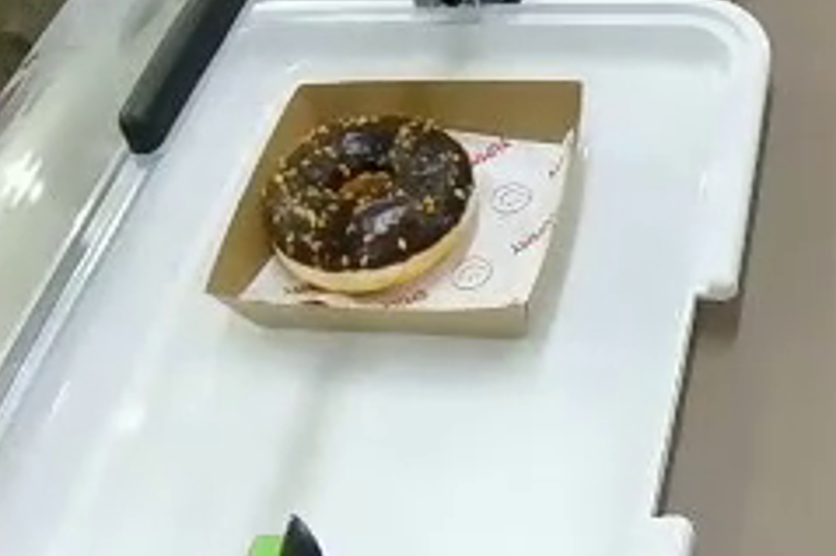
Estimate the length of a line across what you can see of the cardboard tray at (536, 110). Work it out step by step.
Real span ≈ 14.7 cm
Opposite edges: (240, 196), (571, 211)
Span in the image = √((571 - 240)² + (211 - 196)²) = 331 px
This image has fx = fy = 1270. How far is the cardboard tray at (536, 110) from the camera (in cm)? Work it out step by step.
Depth = focal length × real span / span in the image = 1270 × 14.7 / 331 = 56.4 cm
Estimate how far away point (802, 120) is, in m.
0.570
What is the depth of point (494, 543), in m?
0.439
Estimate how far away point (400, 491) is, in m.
0.459
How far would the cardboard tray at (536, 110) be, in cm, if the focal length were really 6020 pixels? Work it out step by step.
Depth = focal length × real span / span in the image = 6020 × 14.7 / 331 = 267.4 cm
